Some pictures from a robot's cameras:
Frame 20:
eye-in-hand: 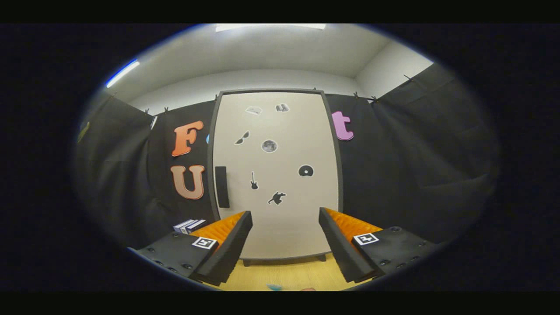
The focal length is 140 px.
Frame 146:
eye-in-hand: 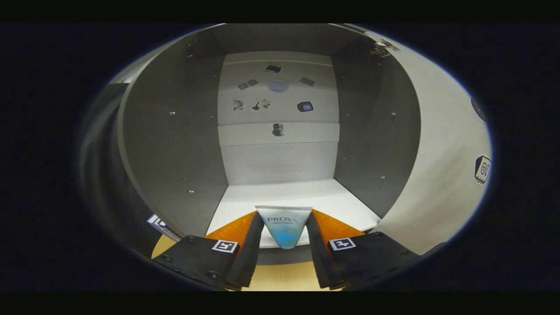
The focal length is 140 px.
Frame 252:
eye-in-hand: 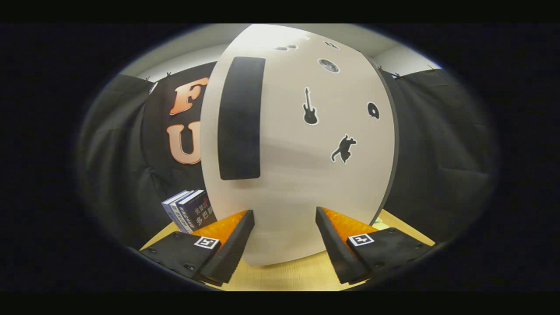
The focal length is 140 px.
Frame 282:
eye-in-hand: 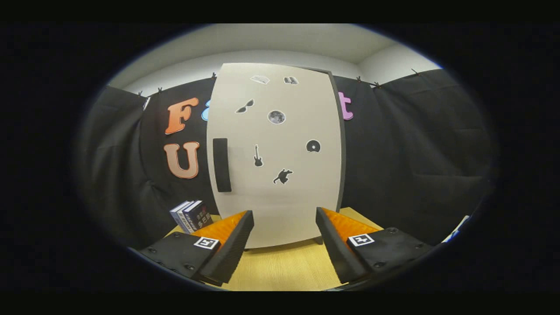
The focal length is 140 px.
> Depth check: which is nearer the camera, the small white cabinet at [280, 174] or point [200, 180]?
The small white cabinet at [280, 174]
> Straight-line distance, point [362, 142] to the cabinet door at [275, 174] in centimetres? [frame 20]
97 cm
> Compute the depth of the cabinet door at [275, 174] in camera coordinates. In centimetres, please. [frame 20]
40 cm
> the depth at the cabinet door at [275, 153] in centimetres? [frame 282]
37 cm
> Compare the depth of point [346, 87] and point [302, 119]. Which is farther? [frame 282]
Point [346, 87]
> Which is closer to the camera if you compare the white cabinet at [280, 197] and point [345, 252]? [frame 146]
Point [345, 252]
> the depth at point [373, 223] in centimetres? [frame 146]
23 cm
